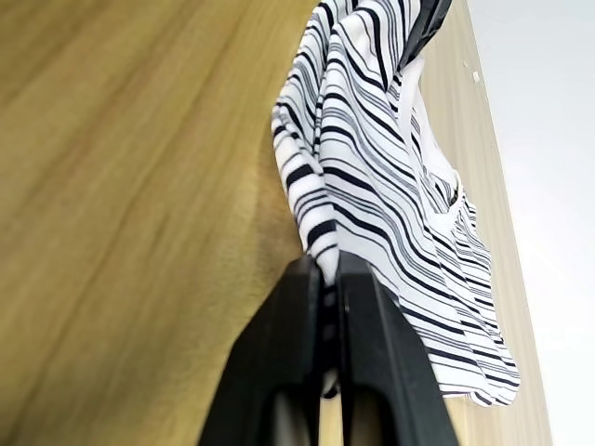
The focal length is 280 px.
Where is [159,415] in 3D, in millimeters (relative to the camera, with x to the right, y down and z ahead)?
(-44, 54, 86)

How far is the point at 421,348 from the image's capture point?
2.48 inches

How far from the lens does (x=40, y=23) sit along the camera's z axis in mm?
79

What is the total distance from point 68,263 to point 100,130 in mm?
42

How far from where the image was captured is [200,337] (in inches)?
3.76

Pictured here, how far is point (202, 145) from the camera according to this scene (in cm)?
10.6

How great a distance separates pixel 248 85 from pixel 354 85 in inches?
3.02

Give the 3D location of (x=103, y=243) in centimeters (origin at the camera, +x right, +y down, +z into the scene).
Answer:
(-5.9, 0.1, 8.4)

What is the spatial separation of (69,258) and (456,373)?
0.235m

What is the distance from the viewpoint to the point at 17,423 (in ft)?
0.212

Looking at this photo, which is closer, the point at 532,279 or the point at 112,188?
the point at 112,188

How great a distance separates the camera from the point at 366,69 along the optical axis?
0.186 meters

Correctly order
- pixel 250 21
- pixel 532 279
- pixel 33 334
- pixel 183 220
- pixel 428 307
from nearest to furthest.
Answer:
pixel 33 334, pixel 183 220, pixel 250 21, pixel 428 307, pixel 532 279

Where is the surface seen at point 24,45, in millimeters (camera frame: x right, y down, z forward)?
(-78, -54, 77)

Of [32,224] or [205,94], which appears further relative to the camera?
[205,94]

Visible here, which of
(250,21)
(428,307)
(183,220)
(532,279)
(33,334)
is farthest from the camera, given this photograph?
(532,279)

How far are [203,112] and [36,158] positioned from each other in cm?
5.4

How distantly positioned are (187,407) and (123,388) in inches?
0.83

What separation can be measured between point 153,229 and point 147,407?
0.054 metres

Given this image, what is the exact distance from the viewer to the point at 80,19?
0.087 m

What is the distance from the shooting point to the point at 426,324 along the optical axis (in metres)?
0.190

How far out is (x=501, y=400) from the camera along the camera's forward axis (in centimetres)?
26.4
